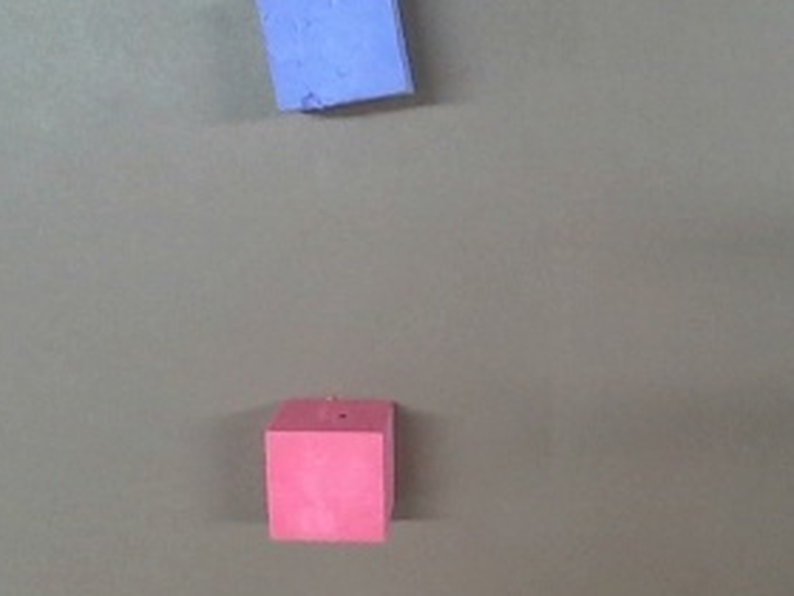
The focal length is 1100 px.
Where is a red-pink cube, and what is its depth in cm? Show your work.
Pixel: (330, 472)
Opposite edges: (330, 398), (330, 543)
Apparent span = 543 − 398 = 145 px
True span ≈ 7.7 cm
Distance from the camera = focal length × true span / apparent span = 1100 × 7.7 / 145 = 58.4 cm
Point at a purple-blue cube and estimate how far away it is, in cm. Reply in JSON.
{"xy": [333, 38], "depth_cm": 50.5}
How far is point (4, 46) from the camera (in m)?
0.563
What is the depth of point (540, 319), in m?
0.597
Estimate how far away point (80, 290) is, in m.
0.594
